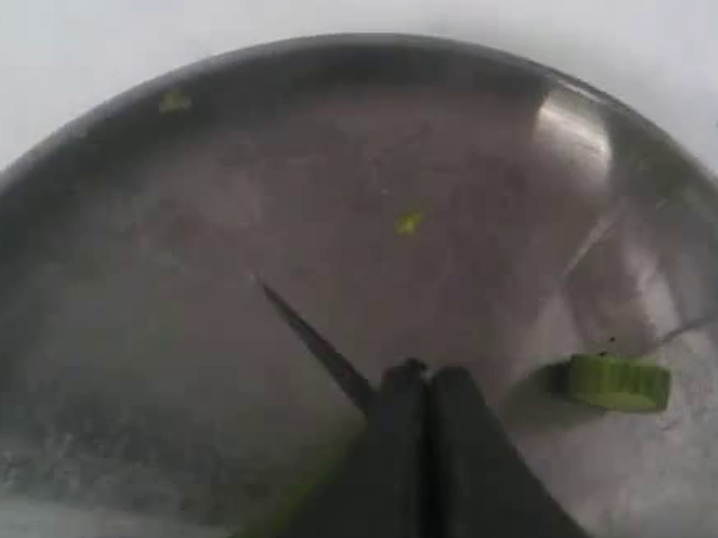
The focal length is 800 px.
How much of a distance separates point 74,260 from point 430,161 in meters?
0.09

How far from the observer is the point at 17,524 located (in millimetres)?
187

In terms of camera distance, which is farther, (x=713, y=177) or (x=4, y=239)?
(x=713, y=177)

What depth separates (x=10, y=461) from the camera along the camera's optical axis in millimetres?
188

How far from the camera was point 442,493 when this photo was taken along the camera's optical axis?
0.293ft

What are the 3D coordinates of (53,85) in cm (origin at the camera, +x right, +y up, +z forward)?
(-7.9, 4.8, 21.4)

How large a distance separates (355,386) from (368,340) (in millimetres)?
12

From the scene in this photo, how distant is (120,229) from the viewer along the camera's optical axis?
7.77 inches

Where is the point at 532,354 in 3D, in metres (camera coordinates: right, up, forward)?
(0.048, -0.023, 0.221)

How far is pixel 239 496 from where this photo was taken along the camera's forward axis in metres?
0.20

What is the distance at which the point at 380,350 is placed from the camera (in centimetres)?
21.3

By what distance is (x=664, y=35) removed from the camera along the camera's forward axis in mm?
266

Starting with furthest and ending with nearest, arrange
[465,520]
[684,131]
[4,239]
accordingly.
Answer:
[684,131] → [4,239] → [465,520]

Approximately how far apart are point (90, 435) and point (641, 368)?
0.445ft

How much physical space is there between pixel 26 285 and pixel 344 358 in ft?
0.25

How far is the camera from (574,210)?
0.23 m

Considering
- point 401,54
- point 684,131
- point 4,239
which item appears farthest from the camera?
point 684,131

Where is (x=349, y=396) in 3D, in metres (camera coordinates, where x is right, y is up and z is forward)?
(-0.002, -0.032, 0.210)

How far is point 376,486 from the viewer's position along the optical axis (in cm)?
8.5

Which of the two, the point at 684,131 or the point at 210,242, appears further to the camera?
the point at 684,131

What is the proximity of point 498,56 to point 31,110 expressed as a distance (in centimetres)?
12.6

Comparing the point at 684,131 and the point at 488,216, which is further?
the point at 684,131

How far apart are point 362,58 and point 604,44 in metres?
0.09
